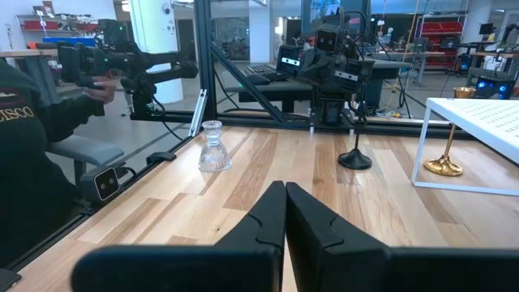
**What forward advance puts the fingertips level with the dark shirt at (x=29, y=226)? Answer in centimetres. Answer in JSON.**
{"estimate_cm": 21.6}

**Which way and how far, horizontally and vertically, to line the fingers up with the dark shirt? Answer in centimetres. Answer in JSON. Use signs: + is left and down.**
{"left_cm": 33.9, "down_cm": 18.1}

